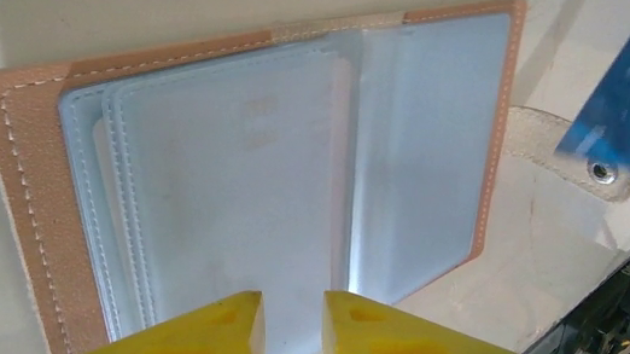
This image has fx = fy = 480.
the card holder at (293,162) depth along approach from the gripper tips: 3.5 centimeters
